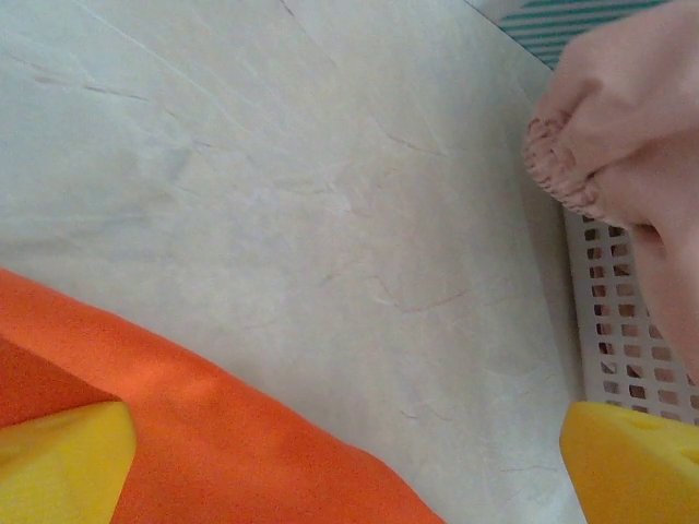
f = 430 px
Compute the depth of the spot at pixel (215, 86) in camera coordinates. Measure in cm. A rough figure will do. ~12 centimeters.
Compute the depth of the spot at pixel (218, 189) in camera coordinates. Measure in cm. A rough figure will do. ~12 centimeters.
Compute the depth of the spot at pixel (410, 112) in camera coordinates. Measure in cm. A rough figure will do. ~18 centimeters.
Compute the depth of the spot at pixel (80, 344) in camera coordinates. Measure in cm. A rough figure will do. ~9 centimeters.
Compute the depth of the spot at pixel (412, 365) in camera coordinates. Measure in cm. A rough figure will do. ~16 centimeters.
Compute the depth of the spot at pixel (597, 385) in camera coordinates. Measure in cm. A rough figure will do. ~24 centimeters.
